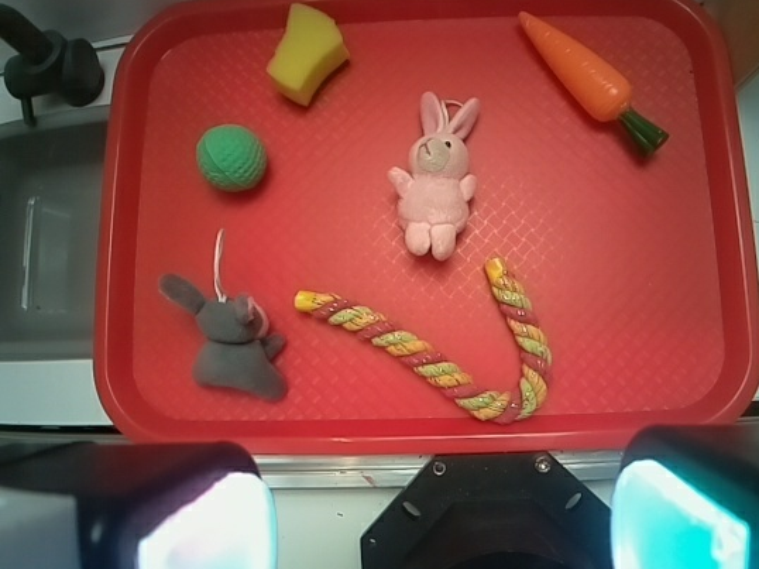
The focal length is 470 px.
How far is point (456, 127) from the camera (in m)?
0.297
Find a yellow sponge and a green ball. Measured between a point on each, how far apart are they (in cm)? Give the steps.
Yellow sponge: at (308, 55), depth ~ 29.3 cm
Green ball: at (233, 157), depth ~ 27.9 cm
Gap in the image plane ~ 8.2 cm
Depth gap = 29.3 - 27.9 = 1.4 cm
Distance = sqrt(gap in the image plane**2 + depth gap**2) = sqrt(8.2**2 + 1.4**2) = 8.3 cm
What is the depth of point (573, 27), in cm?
31.1
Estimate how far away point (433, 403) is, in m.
0.288
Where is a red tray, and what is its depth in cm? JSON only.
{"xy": [665, 239], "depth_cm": 29.6}
